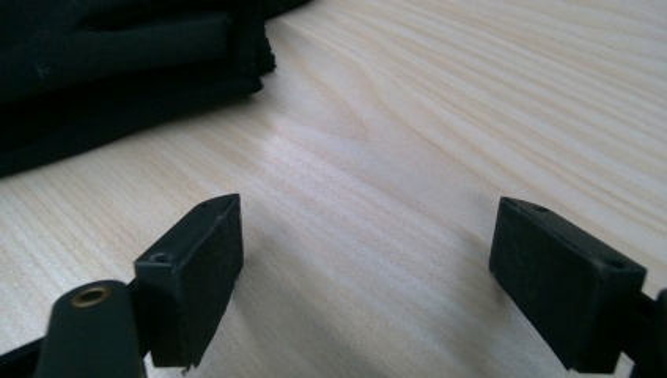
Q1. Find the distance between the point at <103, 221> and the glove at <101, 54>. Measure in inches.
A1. 2

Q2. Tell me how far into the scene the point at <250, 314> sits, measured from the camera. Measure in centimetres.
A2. 10

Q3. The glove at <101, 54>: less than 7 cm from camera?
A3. no

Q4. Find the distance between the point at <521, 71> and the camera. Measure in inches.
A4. 6

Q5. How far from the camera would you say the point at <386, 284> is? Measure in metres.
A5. 0.10

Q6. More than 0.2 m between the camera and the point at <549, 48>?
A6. no

